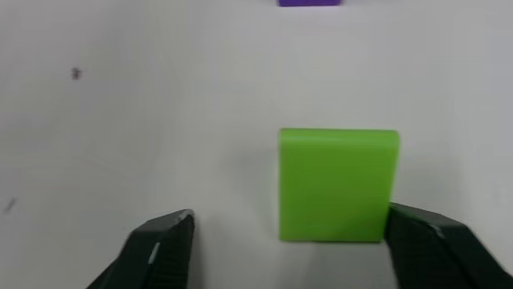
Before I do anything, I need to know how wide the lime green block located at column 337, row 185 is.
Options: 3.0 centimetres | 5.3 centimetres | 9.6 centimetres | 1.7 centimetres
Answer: 3.0 centimetres
